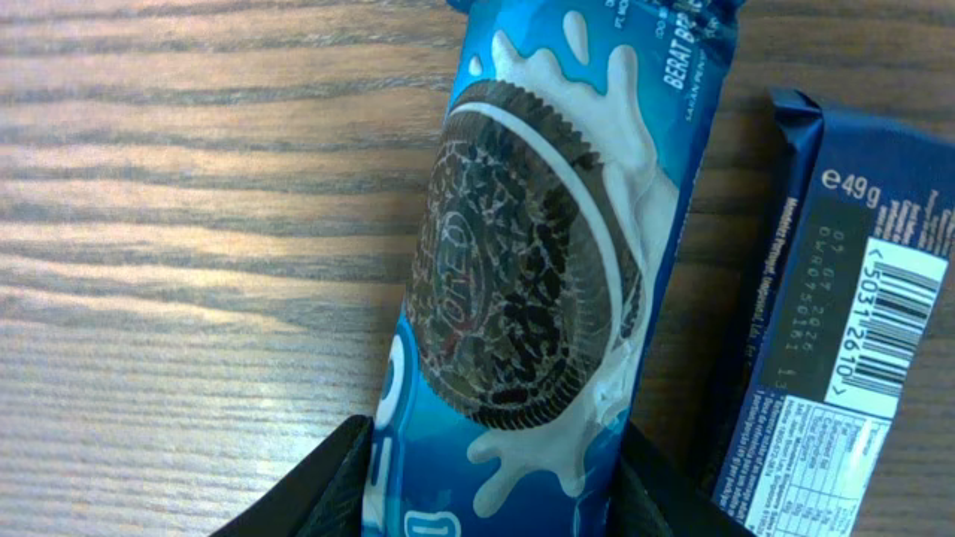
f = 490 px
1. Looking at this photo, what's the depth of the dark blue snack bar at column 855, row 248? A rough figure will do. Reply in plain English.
That's 85 millimeters.
